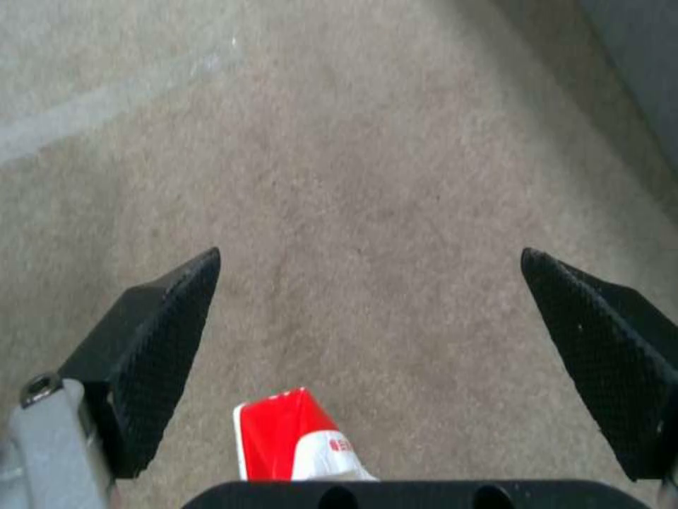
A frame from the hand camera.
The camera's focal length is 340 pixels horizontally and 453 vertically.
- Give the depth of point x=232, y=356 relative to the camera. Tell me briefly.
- Maybe 31.0cm.
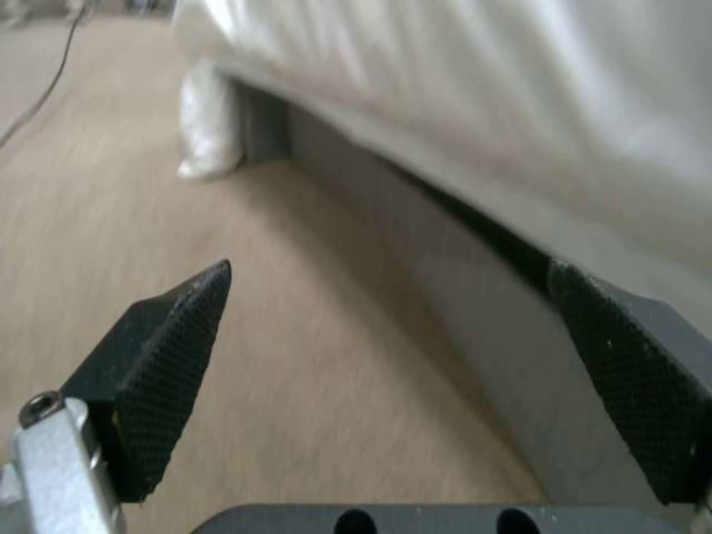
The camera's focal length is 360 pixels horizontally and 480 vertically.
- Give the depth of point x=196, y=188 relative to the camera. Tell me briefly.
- Maybe 85.7cm.
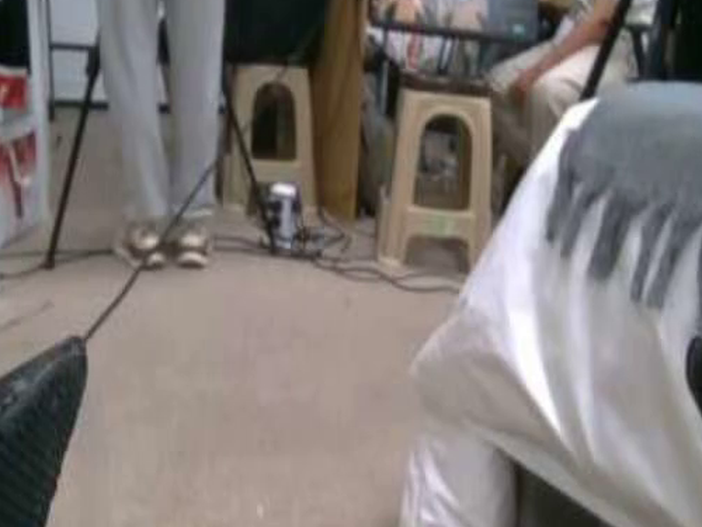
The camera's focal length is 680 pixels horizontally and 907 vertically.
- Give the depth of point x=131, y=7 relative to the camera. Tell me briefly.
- Maybe 181.9cm.
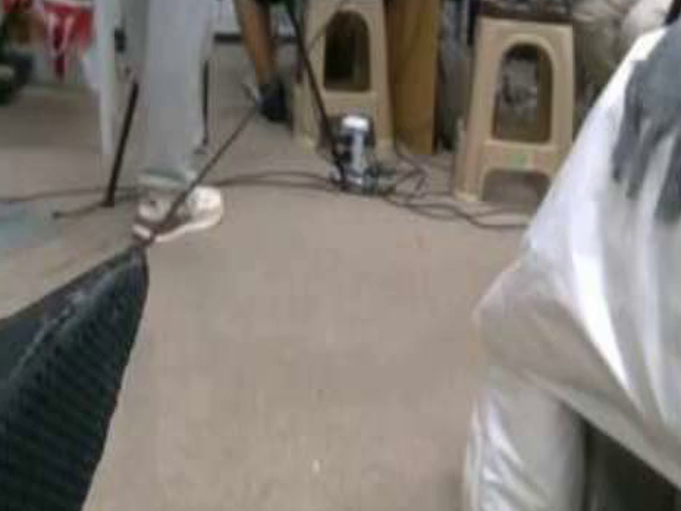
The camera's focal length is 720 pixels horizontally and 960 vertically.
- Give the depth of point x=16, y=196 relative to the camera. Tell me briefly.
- Maybe 192.9cm.
